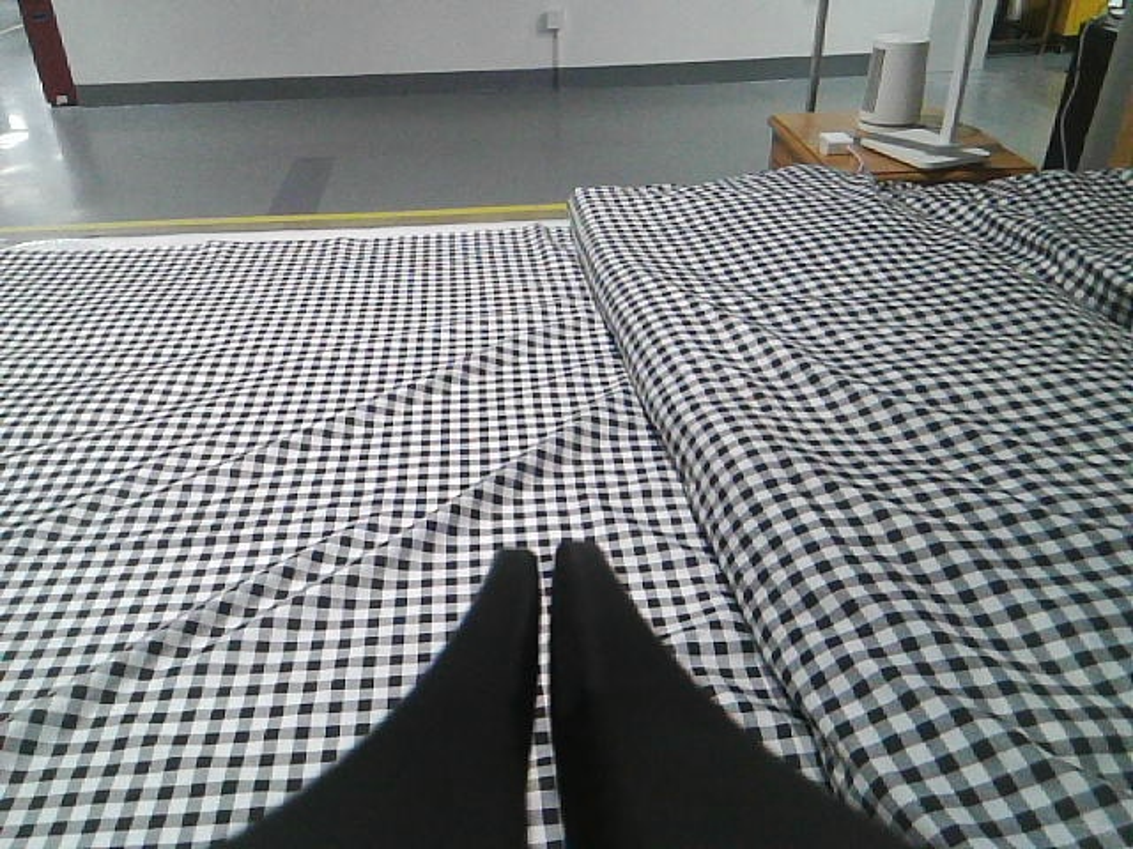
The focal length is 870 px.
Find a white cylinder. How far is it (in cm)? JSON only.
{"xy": [894, 84], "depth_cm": 189.8}
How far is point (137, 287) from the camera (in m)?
1.331
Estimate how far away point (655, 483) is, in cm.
86.7
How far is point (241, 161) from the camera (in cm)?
385.8
